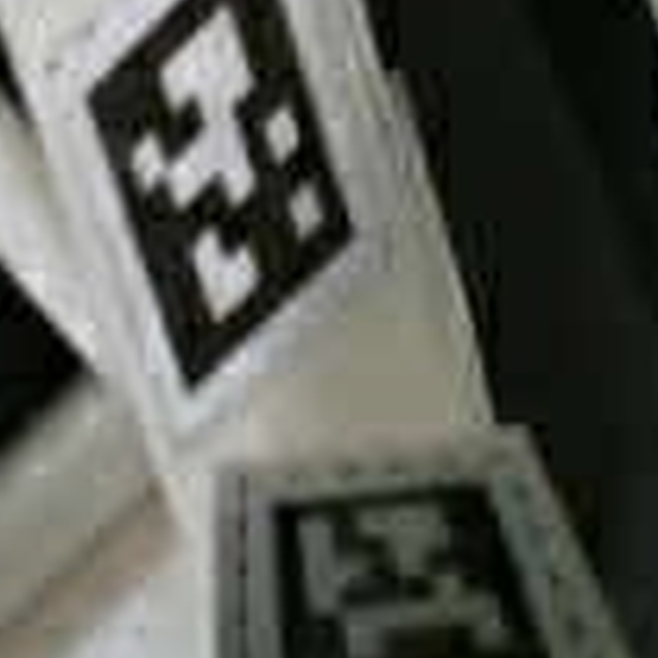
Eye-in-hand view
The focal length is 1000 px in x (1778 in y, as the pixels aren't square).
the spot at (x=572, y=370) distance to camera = 8 inches.
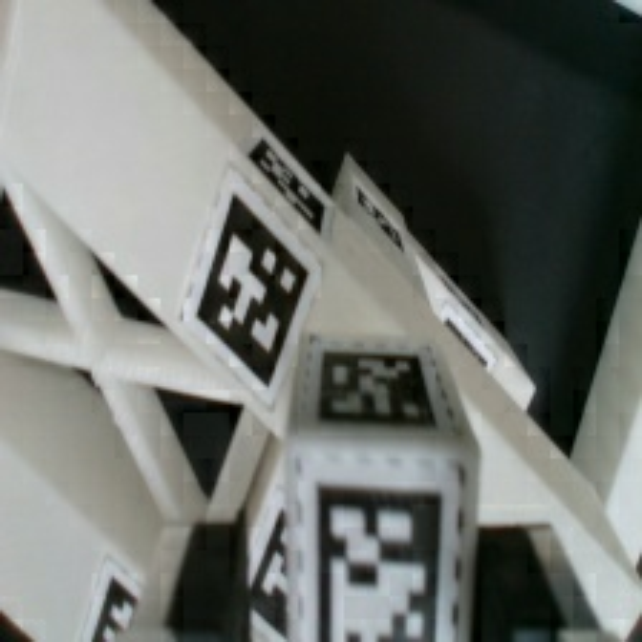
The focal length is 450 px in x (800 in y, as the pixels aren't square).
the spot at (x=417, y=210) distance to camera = 8 inches.
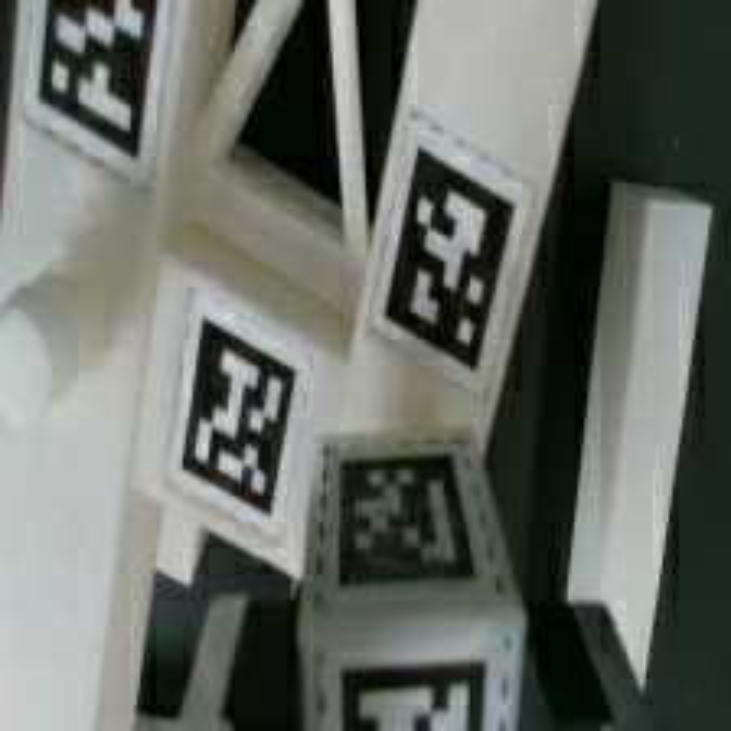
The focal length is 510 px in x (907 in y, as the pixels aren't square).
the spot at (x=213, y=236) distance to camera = 4 inches.
